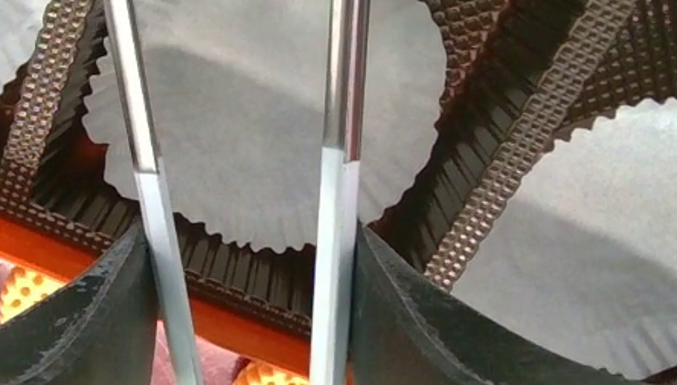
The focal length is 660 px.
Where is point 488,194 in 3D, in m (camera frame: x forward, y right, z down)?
(0.157, 0.034, 0.000)

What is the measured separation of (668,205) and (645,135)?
26 millimetres

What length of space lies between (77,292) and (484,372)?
5.9 cm

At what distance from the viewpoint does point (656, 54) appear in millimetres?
175

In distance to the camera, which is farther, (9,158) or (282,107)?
(282,107)

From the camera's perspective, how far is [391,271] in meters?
0.112

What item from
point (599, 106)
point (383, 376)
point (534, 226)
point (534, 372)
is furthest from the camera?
point (534, 226)

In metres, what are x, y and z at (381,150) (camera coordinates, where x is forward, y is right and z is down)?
(0.179, 0.011, -0.011)

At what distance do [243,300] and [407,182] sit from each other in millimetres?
54

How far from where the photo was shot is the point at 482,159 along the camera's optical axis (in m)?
0.160

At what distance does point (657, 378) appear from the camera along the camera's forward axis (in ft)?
0.700

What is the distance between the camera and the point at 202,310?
6.17 inches

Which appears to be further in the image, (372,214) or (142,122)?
(372,214)

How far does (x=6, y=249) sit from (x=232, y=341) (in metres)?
0.057

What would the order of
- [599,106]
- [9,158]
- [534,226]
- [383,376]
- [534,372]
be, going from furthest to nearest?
1. [534,226]
2. [599,106]
3. [9,158]
4. [383,376]
5. [534,372]

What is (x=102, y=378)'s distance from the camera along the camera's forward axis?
0.082m

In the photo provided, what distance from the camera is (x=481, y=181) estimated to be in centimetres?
15.7

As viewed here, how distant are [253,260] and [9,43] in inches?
3.46

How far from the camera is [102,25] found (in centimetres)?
14.5

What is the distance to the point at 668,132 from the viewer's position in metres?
0.186

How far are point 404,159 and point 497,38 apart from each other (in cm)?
3.8

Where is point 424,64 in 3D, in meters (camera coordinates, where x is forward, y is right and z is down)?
(0.170, 0.021, -0.032)
